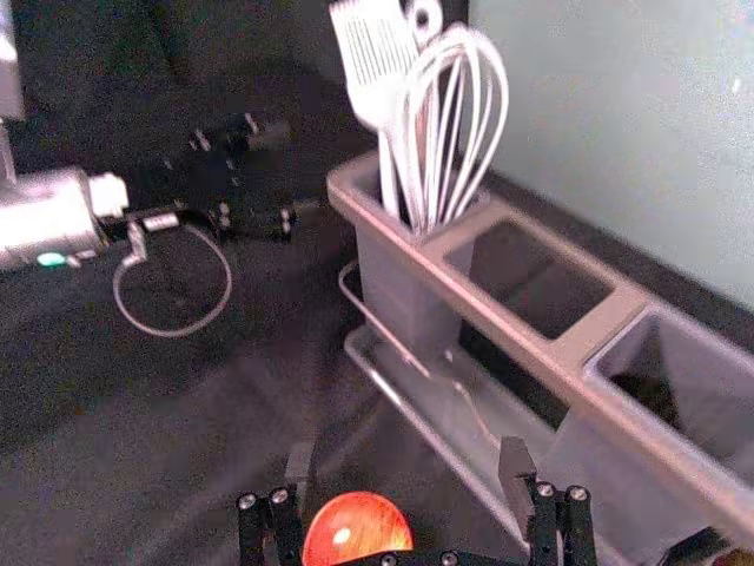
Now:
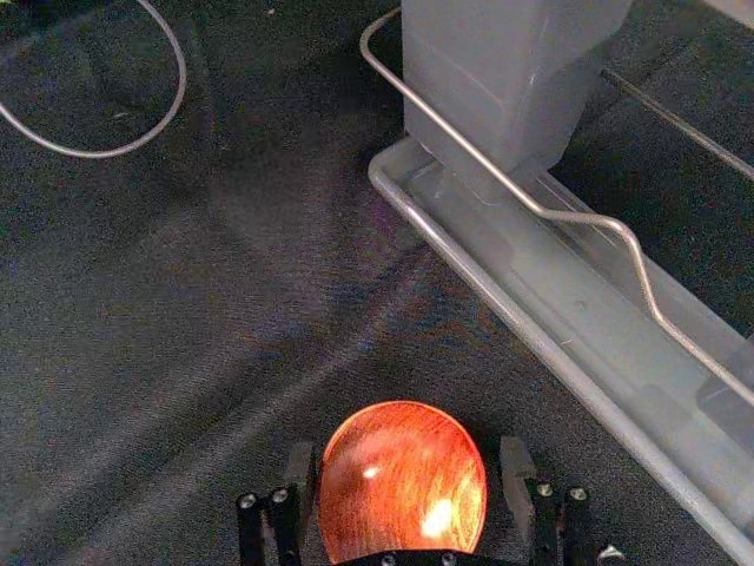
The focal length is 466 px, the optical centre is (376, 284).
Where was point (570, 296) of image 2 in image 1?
[470, 425]
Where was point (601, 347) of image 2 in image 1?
[489, 458]
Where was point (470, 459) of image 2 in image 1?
[401, 528]
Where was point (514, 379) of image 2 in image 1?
[434, 480]
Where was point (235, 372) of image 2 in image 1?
[252, 478]
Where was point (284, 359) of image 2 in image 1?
[285, 469]
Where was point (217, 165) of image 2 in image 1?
[246, 340]
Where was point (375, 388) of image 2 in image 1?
[344, 488]
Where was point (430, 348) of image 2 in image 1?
[381, 461]
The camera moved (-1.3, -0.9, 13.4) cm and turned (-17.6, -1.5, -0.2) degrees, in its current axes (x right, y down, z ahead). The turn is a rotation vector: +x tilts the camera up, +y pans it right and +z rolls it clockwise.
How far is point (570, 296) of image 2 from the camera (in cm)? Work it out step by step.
In image 1: (470, 425)
Lens distortion: small
With the camera's turn undone = (470, 425) rotated by (17.6, 1.5, 0.2) degrees = (478, 278)
Shift in x = 478 − 570 = -92 px
Pixels from centre = 478 − 376 = 102 px
Depth = (focal length × move right − pixels from centre × move ahead) ÷ shift = (466 × (-1.3) − 102 × 13.4) ÷ (-92) = (-605.8 − 1366.8) ÷ (-92) = -1972.6 ÷ (-92) = 21.4 cm
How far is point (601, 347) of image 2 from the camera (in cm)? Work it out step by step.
In image 1: (489, 458)
Lens distortion: small
With the camera's turn undone = (489, 458) rotated by (17.6, 1.5, 0.2) degrees = (494, 308)
Shift in x = 494 − 601 = -107 px
Pixels from centre = 494 − 376 = 118 px
Depth = (focal length × move right − pixels from centre × move ahead) ÷ shift = (466 × (-1.3) − 118 × 13.4) ÷ (-107) = (-605.8 − 1581.2) ÷ (-107) = -2187 ÷ (-107) = 20.4 cm
